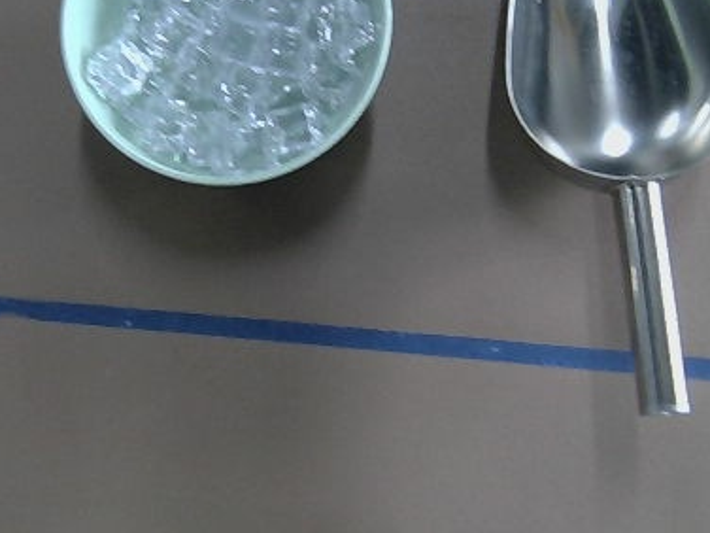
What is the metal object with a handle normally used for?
Scooping ice or dry goods.
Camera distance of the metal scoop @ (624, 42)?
Roughly 15.0 inches.
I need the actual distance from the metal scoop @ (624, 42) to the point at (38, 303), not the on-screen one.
Roughly 11.4 inches.
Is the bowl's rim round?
Yes, it's round.
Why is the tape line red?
It's blue, not red.
